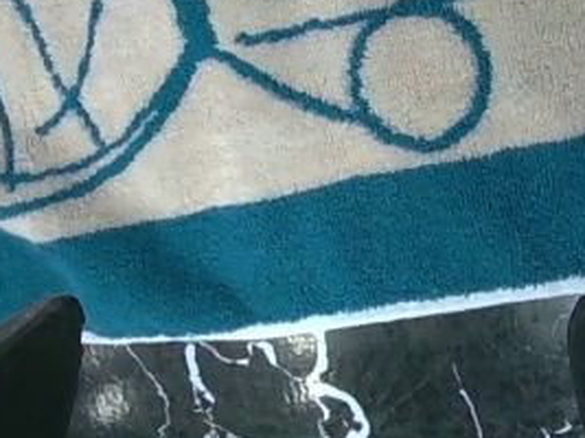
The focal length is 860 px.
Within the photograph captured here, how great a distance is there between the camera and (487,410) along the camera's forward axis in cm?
30.1

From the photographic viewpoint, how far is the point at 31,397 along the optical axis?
0.129 m

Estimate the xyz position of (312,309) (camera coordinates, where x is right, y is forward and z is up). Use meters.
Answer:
(0.007, 0.303, -0.032)

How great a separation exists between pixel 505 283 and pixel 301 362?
0.274ft

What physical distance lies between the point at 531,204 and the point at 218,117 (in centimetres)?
10.7

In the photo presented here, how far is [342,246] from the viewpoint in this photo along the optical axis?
0.291 metres

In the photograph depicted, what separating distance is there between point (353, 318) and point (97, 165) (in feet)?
0.350

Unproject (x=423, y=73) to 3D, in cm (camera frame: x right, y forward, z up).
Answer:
(4.1, 26.4, 4.5)

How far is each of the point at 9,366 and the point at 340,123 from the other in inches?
6.83

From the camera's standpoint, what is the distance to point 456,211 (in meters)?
0.273

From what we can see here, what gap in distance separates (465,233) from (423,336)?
0.045m

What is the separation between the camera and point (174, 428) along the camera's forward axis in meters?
0.345

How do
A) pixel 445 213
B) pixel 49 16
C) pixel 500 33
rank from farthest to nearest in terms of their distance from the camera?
pixel 49 16, pixel 445 213, pixel 500 33

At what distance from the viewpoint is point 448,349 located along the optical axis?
298 mm

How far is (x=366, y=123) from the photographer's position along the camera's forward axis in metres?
0.274

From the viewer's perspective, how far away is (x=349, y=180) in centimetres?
28.3

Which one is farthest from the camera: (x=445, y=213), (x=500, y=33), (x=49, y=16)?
(x=49, y=16)

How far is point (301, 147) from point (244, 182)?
0.025 meters

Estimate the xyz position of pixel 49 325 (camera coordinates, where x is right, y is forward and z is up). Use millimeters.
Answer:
(-39, 142, -17)

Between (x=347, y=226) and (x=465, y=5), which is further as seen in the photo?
(x=347, y=226)

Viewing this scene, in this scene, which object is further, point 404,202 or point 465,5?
point 404,202

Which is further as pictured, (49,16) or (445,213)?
(49,16)

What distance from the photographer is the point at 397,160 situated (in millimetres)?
276
